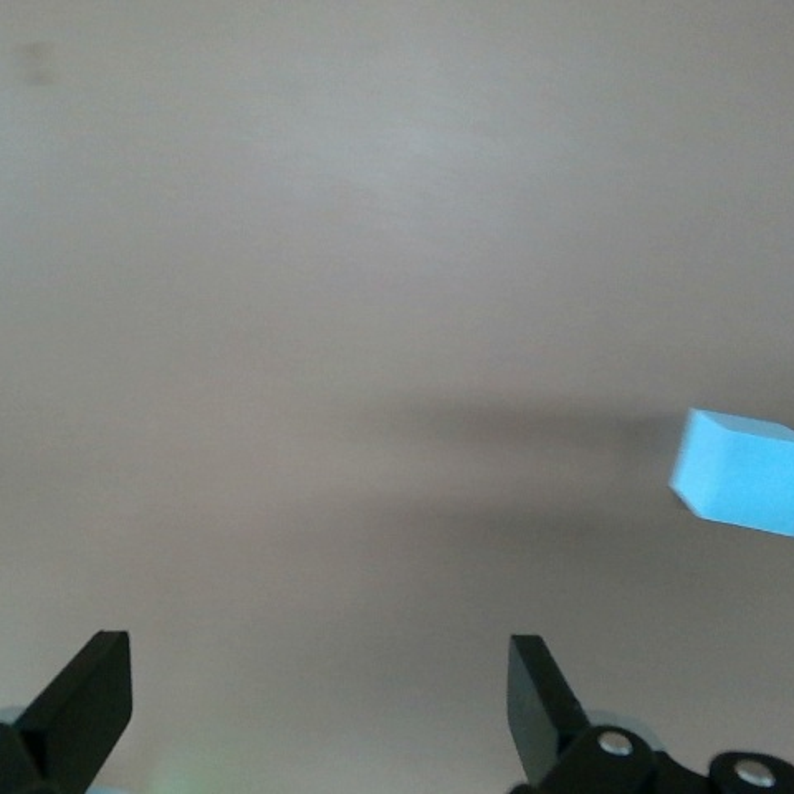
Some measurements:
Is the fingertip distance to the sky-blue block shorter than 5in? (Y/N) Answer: N
